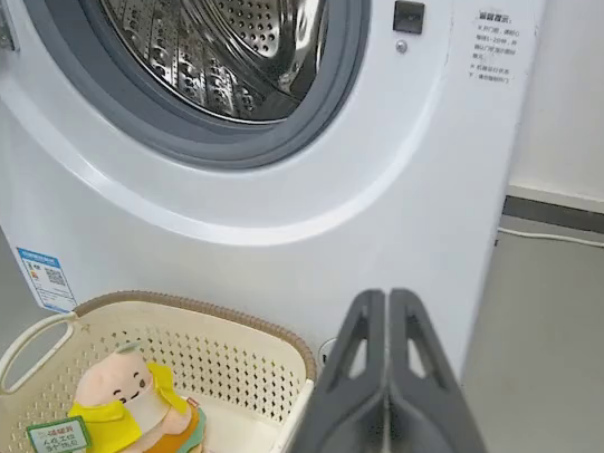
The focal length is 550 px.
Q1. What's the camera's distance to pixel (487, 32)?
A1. 0.380 m

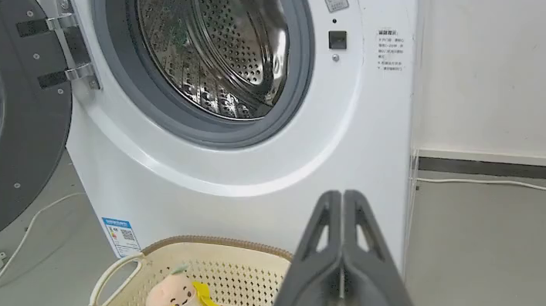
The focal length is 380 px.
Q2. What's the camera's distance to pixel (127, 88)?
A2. 0.648 m

